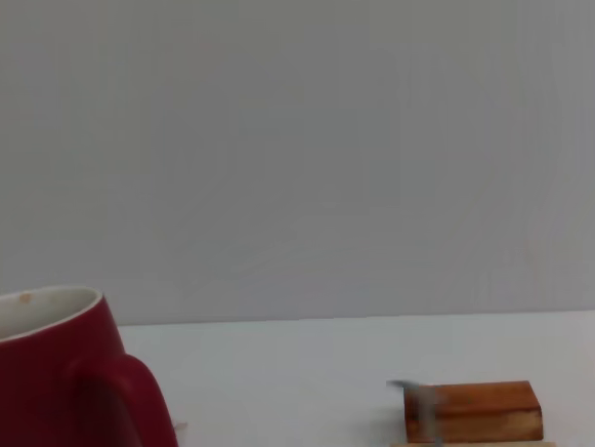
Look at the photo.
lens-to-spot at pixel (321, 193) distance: 453 mm
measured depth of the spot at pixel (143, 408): 226 mm
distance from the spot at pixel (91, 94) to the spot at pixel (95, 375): 281 mm
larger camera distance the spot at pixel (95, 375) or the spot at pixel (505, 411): the spot at pixel (505, 411)
